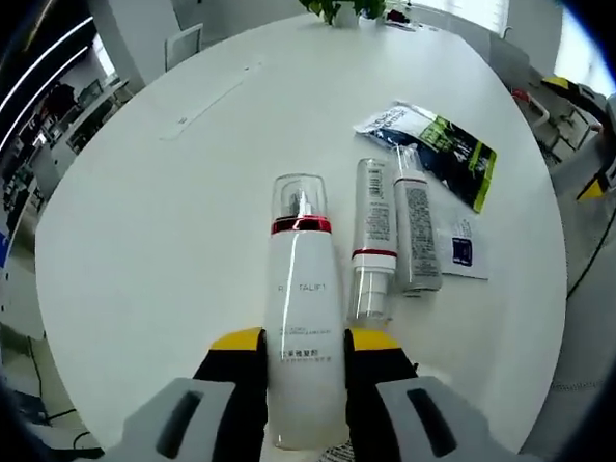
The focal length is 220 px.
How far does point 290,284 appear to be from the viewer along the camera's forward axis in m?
0.11

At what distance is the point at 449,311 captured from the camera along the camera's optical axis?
0.13 m

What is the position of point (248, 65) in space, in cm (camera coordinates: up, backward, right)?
(37.8, -38.3, -13.5)

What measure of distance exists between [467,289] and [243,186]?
0.711 feet

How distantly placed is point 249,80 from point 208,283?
1.210 feet

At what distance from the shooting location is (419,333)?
126 millimetres

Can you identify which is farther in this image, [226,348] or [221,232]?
[221,232]

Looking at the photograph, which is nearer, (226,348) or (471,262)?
(226,348)

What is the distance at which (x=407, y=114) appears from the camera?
9.01 inches

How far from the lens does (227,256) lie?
16.8cm

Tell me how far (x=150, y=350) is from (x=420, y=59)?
0.71 metres

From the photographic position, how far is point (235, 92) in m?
0.31

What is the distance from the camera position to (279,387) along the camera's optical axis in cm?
8.0

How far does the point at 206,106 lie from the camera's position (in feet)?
0.98

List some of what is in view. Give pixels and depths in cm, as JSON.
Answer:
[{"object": "white red-banded bottle", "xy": [302, 313], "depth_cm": 9.9}, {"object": "table", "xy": [155, 241], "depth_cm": 18.3}]

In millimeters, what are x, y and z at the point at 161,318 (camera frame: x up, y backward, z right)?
(-75, -146, -125)

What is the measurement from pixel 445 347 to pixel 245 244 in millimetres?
174

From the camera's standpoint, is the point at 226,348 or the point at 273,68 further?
the point at 273,68
